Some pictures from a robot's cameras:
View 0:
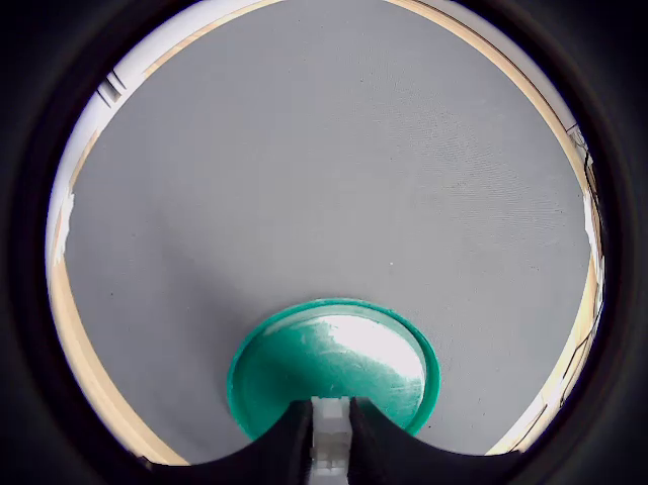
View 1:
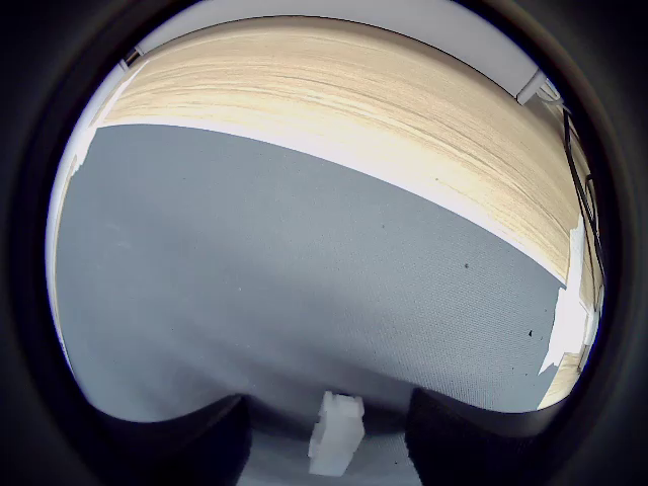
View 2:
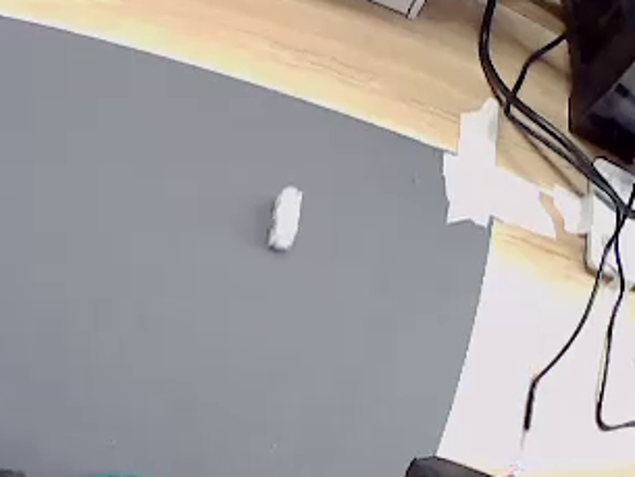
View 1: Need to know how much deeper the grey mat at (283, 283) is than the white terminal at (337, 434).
0.026 m
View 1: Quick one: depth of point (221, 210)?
0.086 m
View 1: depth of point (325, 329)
0.081 m
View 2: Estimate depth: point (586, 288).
0.350 m
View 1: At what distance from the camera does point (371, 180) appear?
0.085 m
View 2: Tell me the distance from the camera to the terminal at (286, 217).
0.303 m
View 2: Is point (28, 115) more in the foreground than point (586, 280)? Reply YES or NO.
YES
